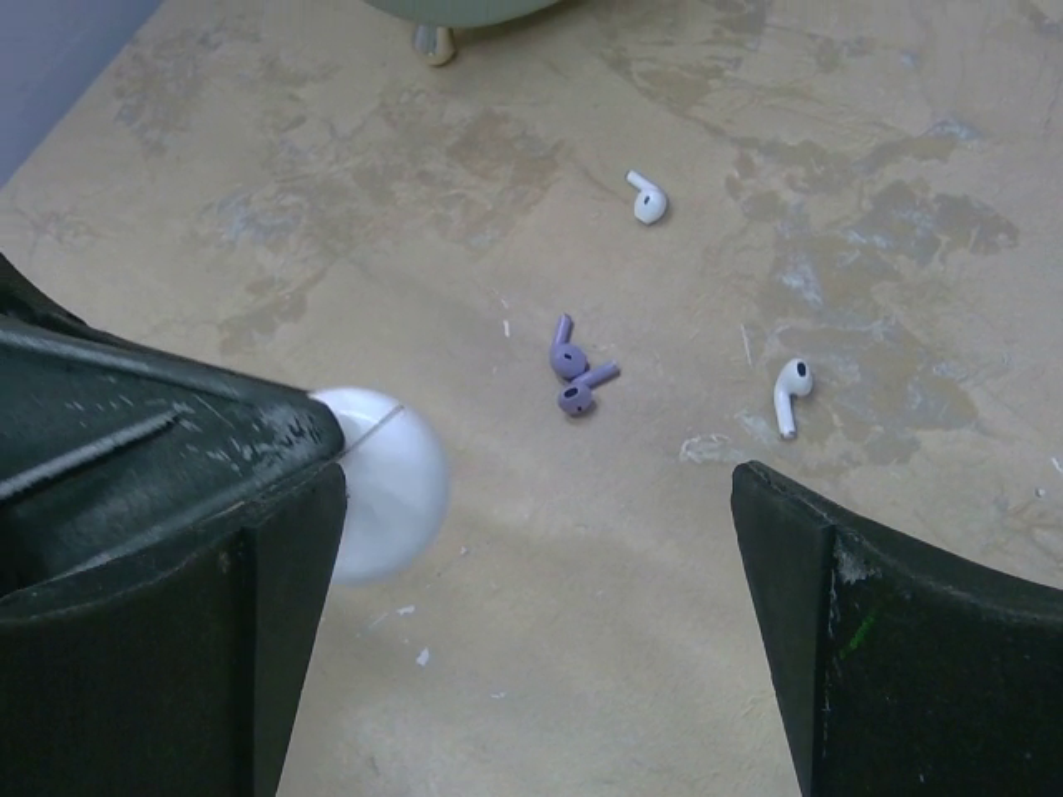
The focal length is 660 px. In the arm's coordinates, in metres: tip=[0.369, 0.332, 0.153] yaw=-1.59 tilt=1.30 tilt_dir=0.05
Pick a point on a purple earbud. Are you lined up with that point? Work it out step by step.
Purple earbud: pixel (570, 364)
Where the gripper would land if lowered straight down: (627, 567)
Error right in the picture ≈ -0.020 m
Error up in the picture ≈ 0.091 m
Picture right, in the arm's axes = (cos(yaw), sin(yaw)) = (cos(-1.59), sin(-1.59)) = (-0.019, -1.000)
Picture up, in the arm's axes = (-sin(yaw), cos(yaw)) = (1.000, -0.019)
Move = error right × picture right + error up × picture up = -0.020 × (-0.019, -1.000) + 0.091 × (1.000, -0.019) = (0.091, 0.018) m
Target = tip + move = (0.369, 0.332) + (0.091, 0.018) = (0.460, 0.350) m
Distance to move = √(0.091² + 0.018²) = 0.093 m
Lined up (within 0.02 m)? 0.093 ≥ 0.02, so no
